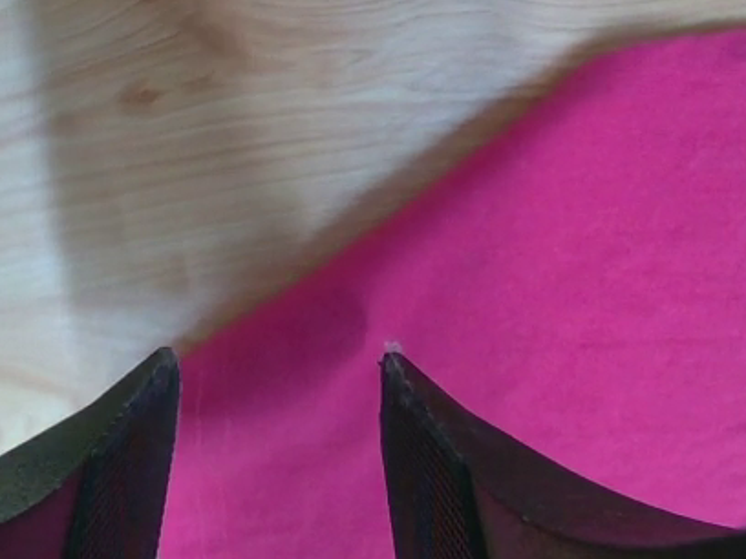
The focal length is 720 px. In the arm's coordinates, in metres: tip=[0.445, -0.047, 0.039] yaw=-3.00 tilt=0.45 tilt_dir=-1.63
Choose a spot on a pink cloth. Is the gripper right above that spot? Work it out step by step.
Pink cloth: at (622, 284)
Spot straight below the gripper: (268, 322)
Offset right in the picture ≈ 0.089 m
Offset up in the picture ≈ 0.007 m
Picture right, in the arm's axes = (cos(yaw), sin(yaw)) = (cos(-3.00), sin(-3.00)) = (-0.990, -0.141)
Picture up, in the arm's axes = (-sin(yaw), cos(yaw)) = (0.141, -0.990)
Move = offset right × picture right + offset up × picture up = 0.089 × (-0.990, -0.141) + 0.007 × (0.141, -0.990) = (-0.087, -0.019) m
Goal = tip + move = (0.445, -0.047) + (-0.087, -0.019) = (0.358, -0.066) m
Length of the move = √((-0.087)² + (-0.019)²) = 0.089 m
Lined up (within 0.02 m)? 0.089 ≥ 0.02, so no
